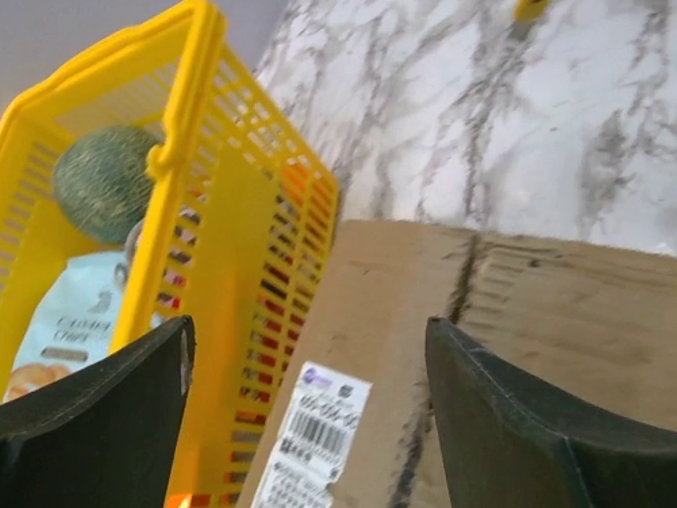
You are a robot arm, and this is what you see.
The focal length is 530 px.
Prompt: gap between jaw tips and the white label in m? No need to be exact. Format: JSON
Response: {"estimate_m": 0.13}

